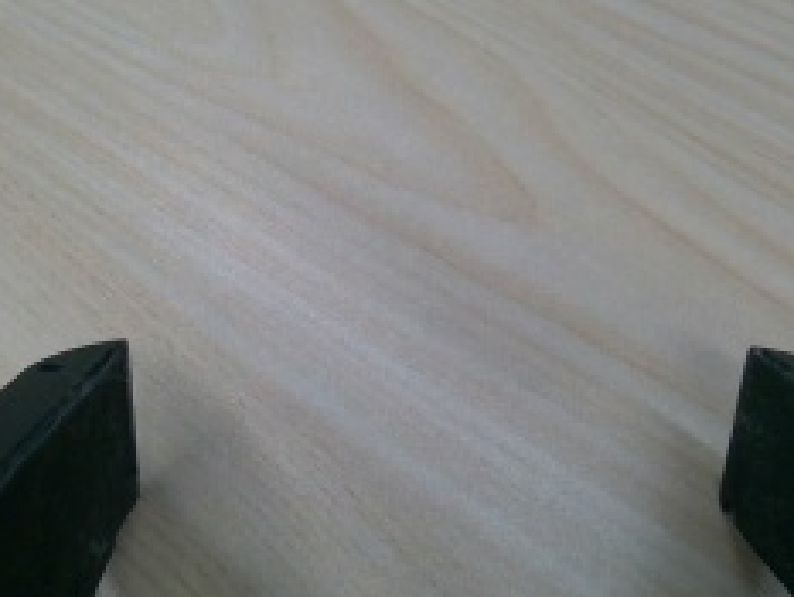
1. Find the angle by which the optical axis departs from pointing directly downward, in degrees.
31
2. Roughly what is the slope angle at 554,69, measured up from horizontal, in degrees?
0
